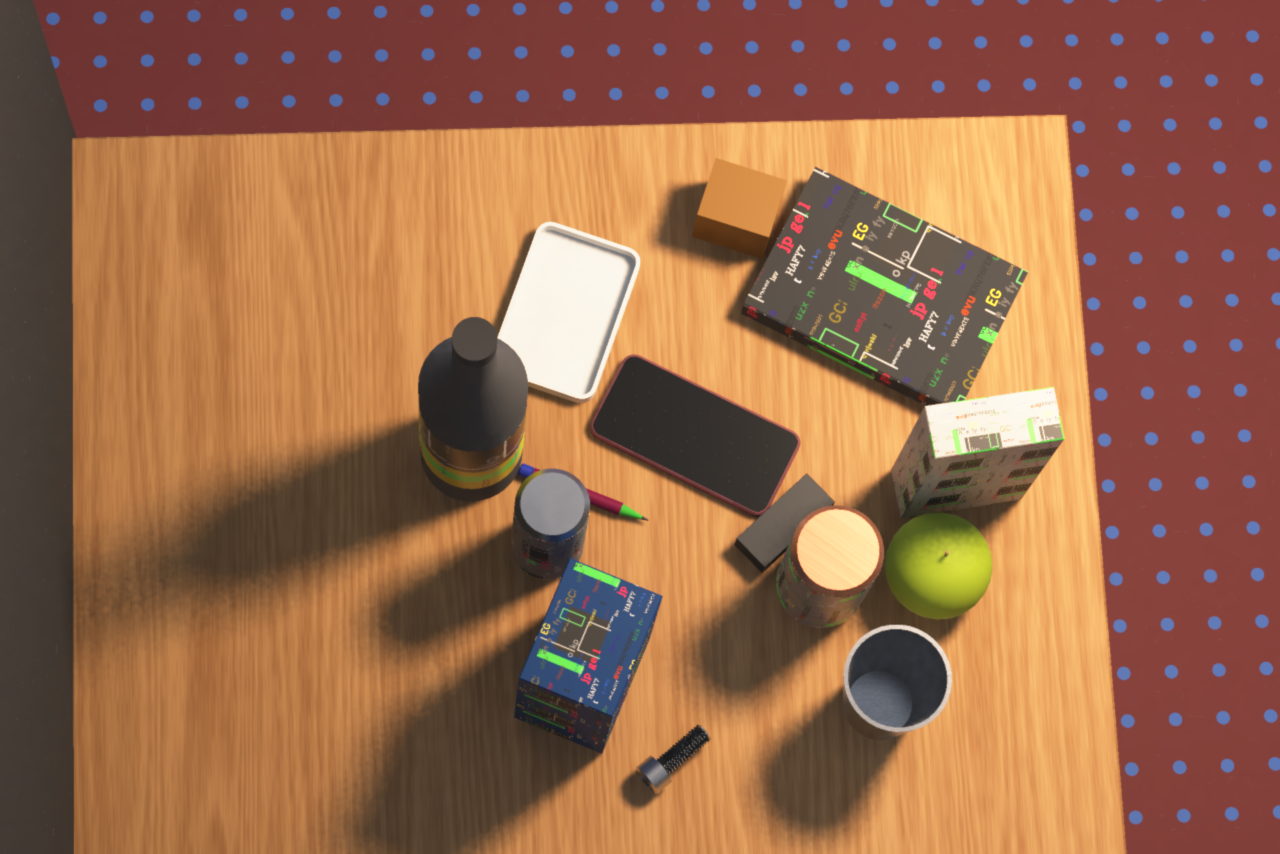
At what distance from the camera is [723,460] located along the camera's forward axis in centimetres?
248.2

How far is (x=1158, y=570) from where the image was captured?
3213mm

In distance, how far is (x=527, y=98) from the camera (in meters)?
3.30

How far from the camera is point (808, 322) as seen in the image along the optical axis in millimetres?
2496

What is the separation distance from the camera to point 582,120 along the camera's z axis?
3.30m

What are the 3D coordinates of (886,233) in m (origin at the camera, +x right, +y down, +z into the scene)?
(0.186, -0.146, 2.518)

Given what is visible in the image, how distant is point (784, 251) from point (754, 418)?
0.423 ft

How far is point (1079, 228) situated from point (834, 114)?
26.7 cm

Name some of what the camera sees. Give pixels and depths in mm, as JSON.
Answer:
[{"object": "phone", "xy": [695, 435], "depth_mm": 2486}, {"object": "box", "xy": [976, 452], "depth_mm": 2314}]

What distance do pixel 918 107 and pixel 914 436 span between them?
1001mm

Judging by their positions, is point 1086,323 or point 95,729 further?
point 1086,323

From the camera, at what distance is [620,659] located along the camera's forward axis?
7.504 ft

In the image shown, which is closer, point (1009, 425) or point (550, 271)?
point (1009, 425)

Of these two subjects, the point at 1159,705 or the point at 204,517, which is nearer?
the point at 204,517

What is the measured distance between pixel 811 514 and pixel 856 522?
3.2cm

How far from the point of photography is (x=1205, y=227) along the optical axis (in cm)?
330.5

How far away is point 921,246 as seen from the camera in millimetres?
2517

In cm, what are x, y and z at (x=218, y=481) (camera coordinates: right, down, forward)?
(-31.1, 4.0, 246.5)
